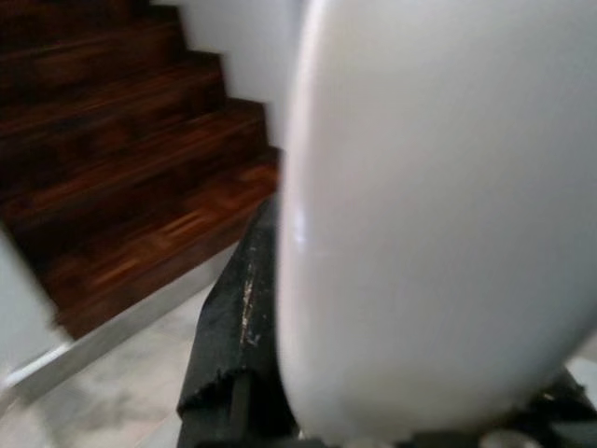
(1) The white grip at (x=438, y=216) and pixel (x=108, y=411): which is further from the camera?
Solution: pixel (x=108, y=411)
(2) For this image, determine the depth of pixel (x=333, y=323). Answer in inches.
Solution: 2.3
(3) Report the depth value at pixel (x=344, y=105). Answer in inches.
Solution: 2.2
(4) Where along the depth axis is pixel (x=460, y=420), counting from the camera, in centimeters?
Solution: 5.8
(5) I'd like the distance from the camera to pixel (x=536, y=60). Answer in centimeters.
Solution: 4.9
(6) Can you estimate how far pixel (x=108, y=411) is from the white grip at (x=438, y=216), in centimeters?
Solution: 104.3
